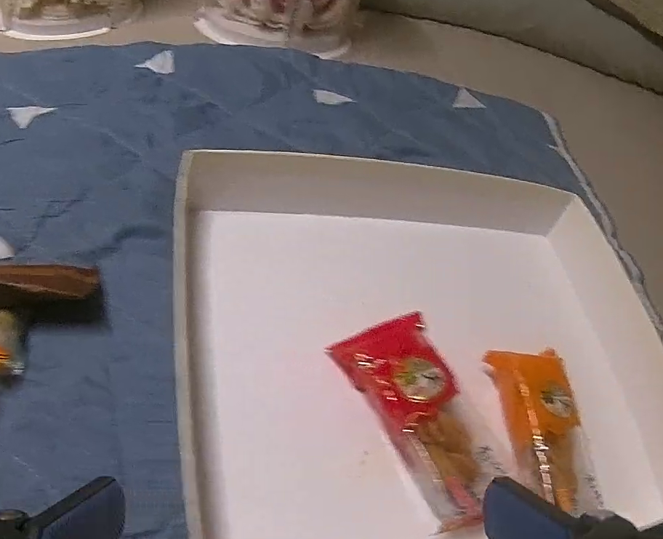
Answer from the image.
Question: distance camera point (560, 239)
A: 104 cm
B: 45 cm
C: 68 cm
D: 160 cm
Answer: B

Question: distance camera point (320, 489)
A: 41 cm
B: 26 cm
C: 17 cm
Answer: B

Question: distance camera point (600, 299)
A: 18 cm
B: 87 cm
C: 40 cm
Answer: C

